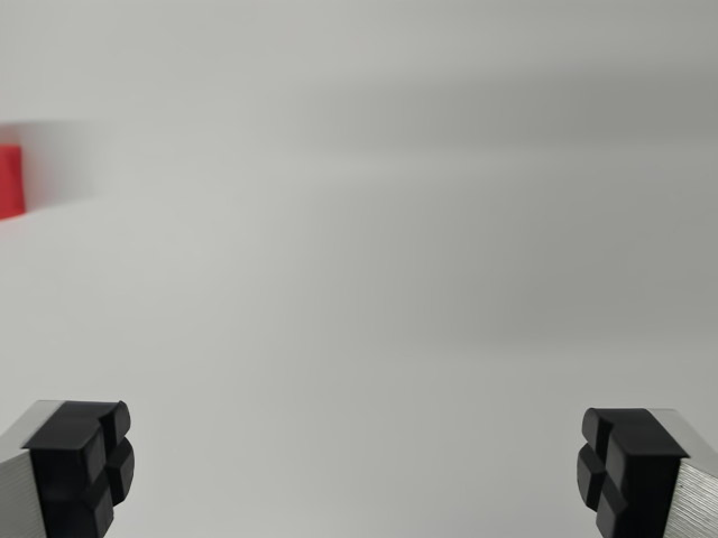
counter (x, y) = [381, 258]
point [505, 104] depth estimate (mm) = 433
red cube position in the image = [12, 182]
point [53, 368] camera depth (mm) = 472
